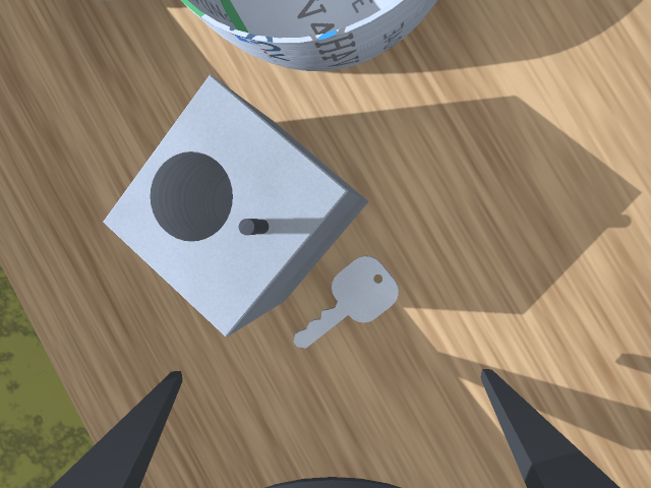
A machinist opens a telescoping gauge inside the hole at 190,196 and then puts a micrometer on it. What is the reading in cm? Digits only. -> 3
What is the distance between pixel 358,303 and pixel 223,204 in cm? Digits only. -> 8
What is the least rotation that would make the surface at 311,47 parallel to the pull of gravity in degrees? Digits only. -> 1
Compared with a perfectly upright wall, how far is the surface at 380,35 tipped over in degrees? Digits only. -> 3
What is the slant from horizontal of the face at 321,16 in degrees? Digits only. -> 0
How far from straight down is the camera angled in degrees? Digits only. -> 11
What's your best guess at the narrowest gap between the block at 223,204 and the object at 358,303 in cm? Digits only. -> 1
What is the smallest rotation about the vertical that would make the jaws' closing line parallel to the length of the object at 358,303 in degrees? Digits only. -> 39
